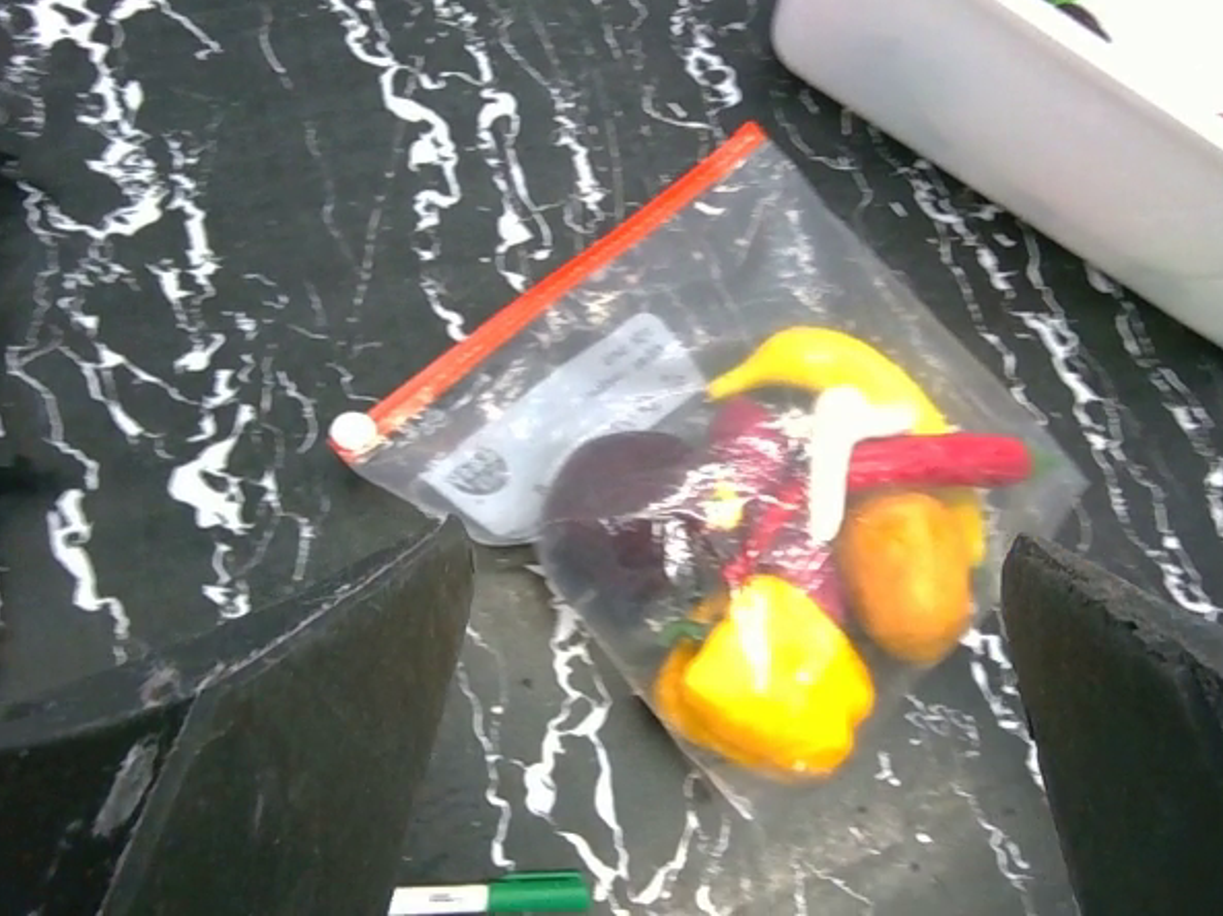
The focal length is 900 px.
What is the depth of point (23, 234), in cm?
39.7
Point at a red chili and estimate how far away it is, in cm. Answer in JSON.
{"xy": [914, 461], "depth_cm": 39.8}
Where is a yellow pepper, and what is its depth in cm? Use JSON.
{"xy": [762, 688], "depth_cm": 35.1}
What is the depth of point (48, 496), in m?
0.367
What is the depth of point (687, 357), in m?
0.457
